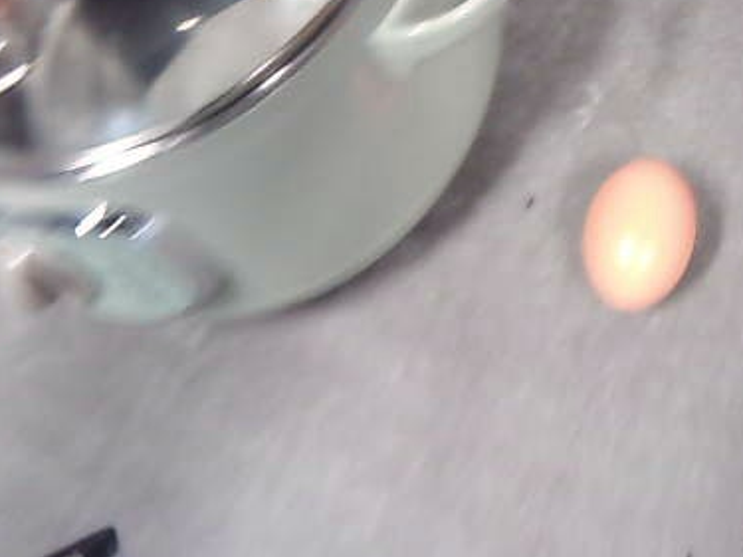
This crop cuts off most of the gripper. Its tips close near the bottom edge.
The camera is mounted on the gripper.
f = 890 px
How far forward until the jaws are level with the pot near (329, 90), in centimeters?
18.6 centimeters.

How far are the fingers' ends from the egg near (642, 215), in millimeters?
237 millimeters.

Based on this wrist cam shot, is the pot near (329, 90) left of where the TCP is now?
Yes.

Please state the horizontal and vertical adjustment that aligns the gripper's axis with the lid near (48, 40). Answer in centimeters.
Left: 18.1 centimeters / up: 6.8 centimeters.

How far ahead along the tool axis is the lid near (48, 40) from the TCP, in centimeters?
33.3 centimeters.

